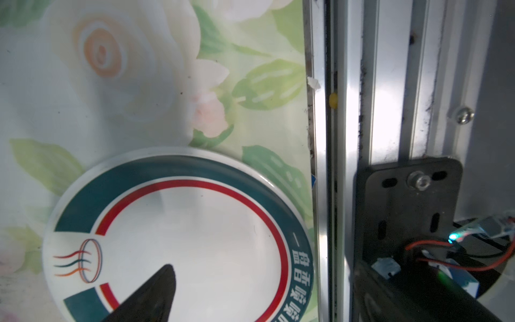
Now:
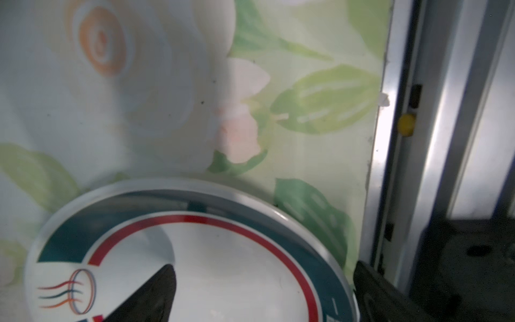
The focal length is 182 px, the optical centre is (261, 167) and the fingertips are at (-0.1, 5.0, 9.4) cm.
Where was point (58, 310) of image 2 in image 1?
[70, 278]
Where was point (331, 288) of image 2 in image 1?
[291, 225]
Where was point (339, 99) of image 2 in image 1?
[280, 83]
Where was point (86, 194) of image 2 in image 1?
[90, 170]
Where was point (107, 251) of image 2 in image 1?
[111, 221]
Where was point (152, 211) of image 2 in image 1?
[147, 179]
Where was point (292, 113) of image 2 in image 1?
[248, 96]
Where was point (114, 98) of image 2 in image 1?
[112, 95]
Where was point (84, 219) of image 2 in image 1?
[91, 192]
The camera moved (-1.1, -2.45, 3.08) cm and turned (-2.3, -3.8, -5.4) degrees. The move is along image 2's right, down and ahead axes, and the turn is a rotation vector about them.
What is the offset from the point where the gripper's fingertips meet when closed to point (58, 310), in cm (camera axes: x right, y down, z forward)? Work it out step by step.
In image 1: (70, 278)
Lens distortion: small
With the camera's turn undone = (70, 278) rotated by (2.3, 3.8, 5.4) degrees = (89, 245)
Disparity in y = 245 - 310 = -65 px
Pixels from centre = 245 - 167 = 78 px
Depth = (focal length * move down - pixels from centre * move ahead) / disparity = (182 * (-2.45) - 78 * 3.08) / (-65) = (-445.9 - 240.24) / (-65) = -686.14 / (-65) = 10.6 cm
Right of the camera ≈ -11.9 cm
Down from the camera ≈ 7.8 cm
Offset = (right, down, depth) - fingertips = (-11.9, 7.8, 10.6) - (-0.1, 5.0, 9.4) = (-11.8, 2.8, 1.2) cm
If I closed now, would that point be between the fingertips? no
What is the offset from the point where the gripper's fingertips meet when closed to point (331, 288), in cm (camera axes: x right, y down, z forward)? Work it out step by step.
In image 1: (291, 225)
Lens distortion: small
With the camera's turn undone = (291, 225) rotated by (2.3, 3.8, 5.4) degrees = (298, 221)
Disparity in y = 221 - 288 = -67 px
Pixels from centre = 221 - 167 = 54 px
Depth = (focal length * move down - pixels from centre * move ahead) / disparity = (182 * (-2.45) - 54 * 3.08) / (-67) = (-445.9 - 166.32) / (-67) = -612.22 / (-67) = 9.1 cm
Right of the camera ≈ 3.5 cm
Down from the camera ≈ 5.7 cm
Offset = (right, down, depth) - fingertips = (3.5, 5.7, 9.1) - (-0.1, 5.0, 9.4) = (3.6, 0.7, -0.3) cm
If I closed now, would that point be between the fingertips? maybe
